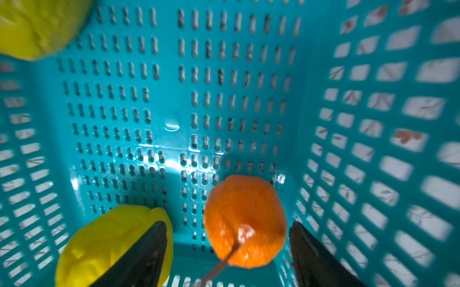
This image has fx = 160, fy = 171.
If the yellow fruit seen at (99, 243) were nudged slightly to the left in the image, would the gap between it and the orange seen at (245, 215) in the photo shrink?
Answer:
no
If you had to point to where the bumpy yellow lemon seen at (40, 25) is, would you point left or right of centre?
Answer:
left
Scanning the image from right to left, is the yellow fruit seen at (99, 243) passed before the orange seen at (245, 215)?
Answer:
no
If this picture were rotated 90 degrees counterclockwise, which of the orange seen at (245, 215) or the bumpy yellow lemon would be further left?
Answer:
the bumpy yellow lemon
